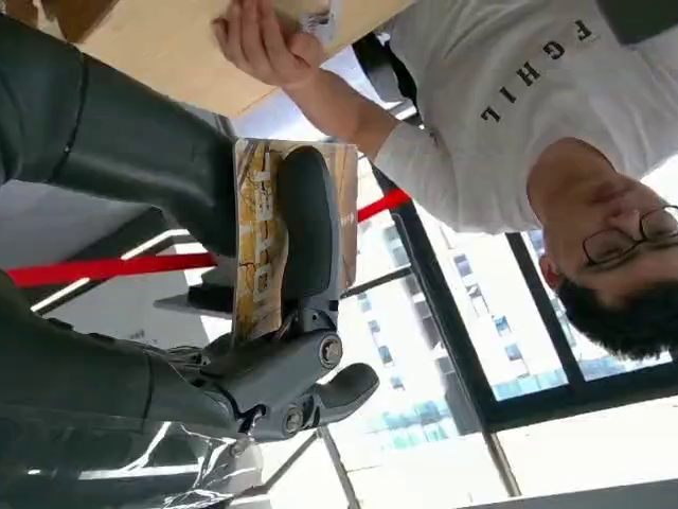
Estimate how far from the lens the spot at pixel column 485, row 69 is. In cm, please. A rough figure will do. About 81 cm.
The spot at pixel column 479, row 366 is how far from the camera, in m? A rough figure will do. Roughly 3.35 m from the viewpoint.
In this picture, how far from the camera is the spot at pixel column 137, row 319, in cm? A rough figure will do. The depth is 313 cm.
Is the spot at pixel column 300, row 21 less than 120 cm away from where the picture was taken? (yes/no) yes
